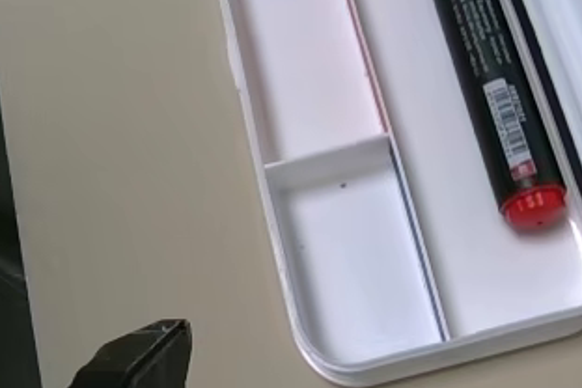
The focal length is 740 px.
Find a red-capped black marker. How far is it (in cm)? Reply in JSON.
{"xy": [515, 146], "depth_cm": 19.8}
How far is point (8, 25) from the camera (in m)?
0.234
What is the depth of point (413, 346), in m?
0.198
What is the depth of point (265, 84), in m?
0.221
